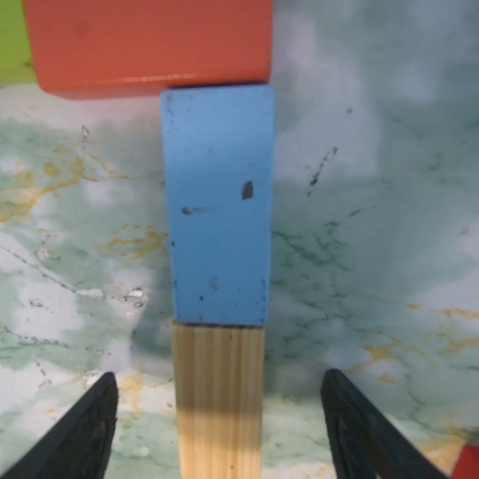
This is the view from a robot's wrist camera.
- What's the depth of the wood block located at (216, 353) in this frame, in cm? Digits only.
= 8.3
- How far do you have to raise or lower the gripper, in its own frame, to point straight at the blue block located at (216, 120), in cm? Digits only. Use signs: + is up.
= 8.2
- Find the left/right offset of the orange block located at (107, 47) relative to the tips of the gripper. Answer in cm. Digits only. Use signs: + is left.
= 2.7
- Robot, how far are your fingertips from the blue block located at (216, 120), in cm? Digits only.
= 8.2
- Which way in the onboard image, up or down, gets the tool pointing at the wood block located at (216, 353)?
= up
